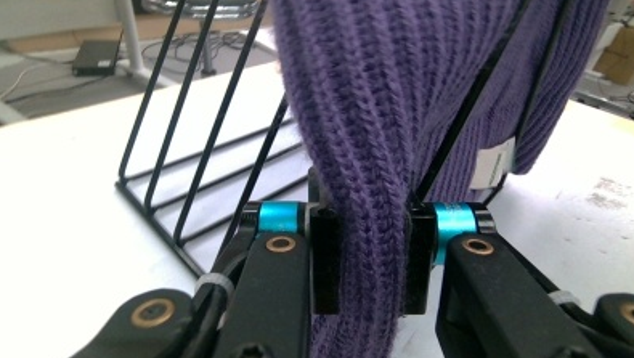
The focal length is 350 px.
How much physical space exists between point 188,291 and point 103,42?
92.95 inches

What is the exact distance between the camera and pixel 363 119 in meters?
0.078

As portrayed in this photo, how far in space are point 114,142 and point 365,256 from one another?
0.739ft

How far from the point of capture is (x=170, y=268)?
16.6 cm

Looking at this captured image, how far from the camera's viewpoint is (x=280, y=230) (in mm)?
88

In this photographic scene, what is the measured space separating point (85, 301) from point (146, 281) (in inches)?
0.94

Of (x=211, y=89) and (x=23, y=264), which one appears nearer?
(x=23, y=264)

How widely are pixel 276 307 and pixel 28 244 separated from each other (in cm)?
17.5

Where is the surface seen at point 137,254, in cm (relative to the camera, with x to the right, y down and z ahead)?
(-8.7, 3.7, 17.1)

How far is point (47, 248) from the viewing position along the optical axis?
0.169 meters

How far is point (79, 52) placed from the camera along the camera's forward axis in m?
1.888

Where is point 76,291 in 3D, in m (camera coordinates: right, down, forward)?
(-0.104, 0.049, 0.153)

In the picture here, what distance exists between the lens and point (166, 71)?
1921 millimetres

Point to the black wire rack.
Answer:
[195, 146]

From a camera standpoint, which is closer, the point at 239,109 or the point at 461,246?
the point at 461,246

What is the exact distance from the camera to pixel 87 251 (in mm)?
170

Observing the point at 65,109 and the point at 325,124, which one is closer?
the point at 325,124

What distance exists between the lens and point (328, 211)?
87mm
